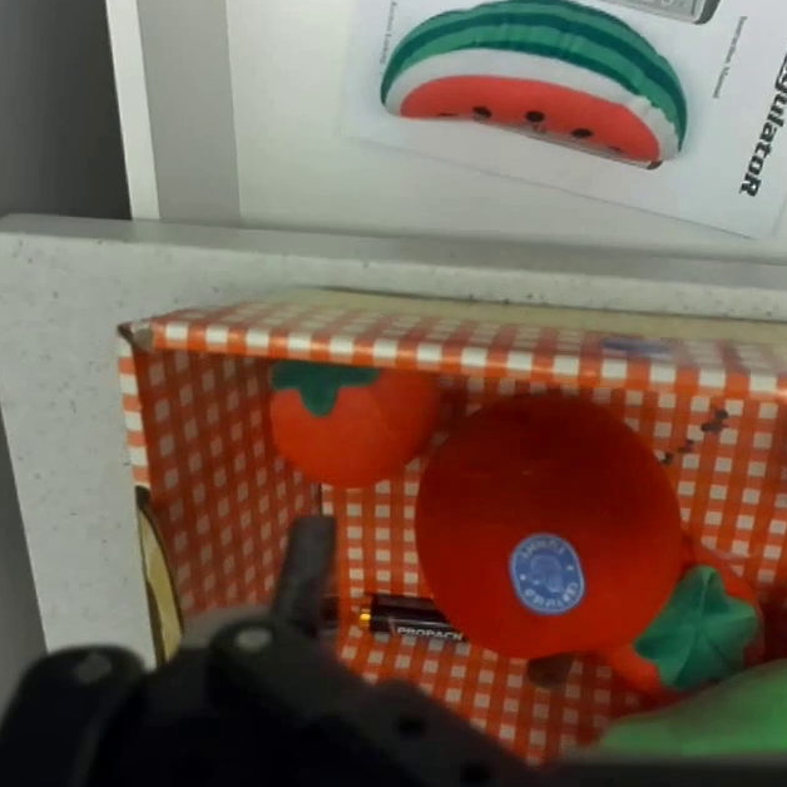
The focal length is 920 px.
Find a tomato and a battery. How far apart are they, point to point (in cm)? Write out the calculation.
Tomato: pixel (351, 427), depth ~ 27.8 cm
Battery: pixel (412, 619), depth ~ 35.6 cm
Offset in the image plane ~ 7.7 cm
Depth offset = 35.6 - 27.8 = 7.8 cm
Straight-line distance = sqrt(offset in the image plane**2 + depth offset**2) = sqrt(7.7**2 + 7.8**2) = 11.0 cm
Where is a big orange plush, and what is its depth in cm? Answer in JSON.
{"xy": [536, 478], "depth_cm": 26.3}
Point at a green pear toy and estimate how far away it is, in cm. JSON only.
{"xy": [765, 717], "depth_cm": 25.2}
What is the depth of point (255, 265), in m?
0.321
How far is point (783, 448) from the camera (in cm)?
30.6
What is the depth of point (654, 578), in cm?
26.5
